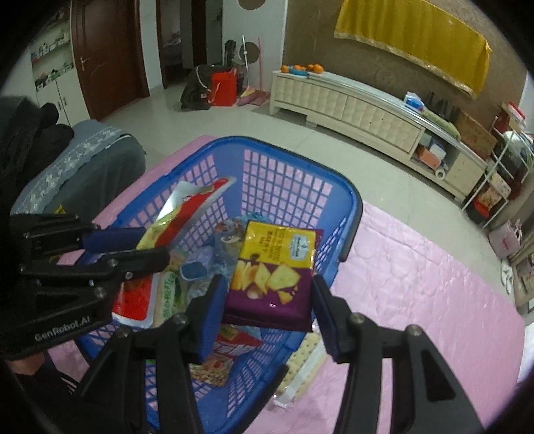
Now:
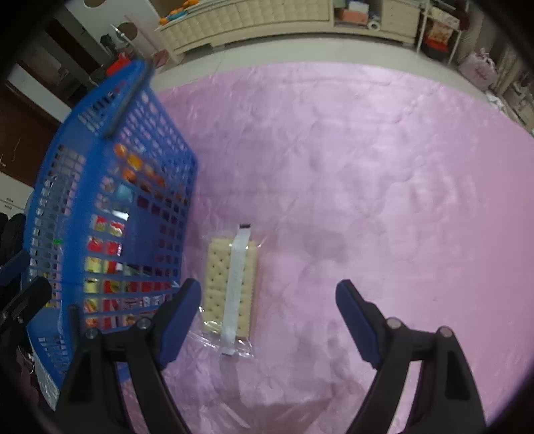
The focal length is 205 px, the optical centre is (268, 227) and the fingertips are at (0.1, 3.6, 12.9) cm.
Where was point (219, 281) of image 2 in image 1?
[298, 358]
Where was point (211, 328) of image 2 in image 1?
[280, 389]
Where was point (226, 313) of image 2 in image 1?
[294, 380]
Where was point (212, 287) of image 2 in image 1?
[292, 360]
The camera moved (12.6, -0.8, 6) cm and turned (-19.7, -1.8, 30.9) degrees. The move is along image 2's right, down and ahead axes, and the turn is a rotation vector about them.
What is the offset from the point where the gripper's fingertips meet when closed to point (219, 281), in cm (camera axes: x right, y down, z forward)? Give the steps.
Match in image 1: (298, 358)
Lens distortion: too large to triangulate
Depth by eye ≈ 14.8 cm
Right of the camera ≈ -3.7 cm
Down from the camera ≈ 4.1 cm
From the fingertips = (right, down, depth) − fingertips = (-3.7, 4.1, 14.8) − (0.1, 3.6, 12.9) = (-3.8, 0.5, 1.9) cm
Would the fingertips close on that exact spot? no
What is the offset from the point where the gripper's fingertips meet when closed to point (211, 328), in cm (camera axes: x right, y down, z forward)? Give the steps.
Match in image 1: (280, 389)
Lens distortion: too large to triangulate
Depth by eye ≈ 14.8 cm
Right of the camera ≈ -4.6 cm
Down from the camera ≈ 8.2 cm
From the fingertips = (right, down, depth) − fingertips = (-4.6, 8.2, 14.8) − (0.1, 3.6, 12.9) = (-4.7, 4.6, 1.9) cm
Would the fingertips close on that exact spot? no
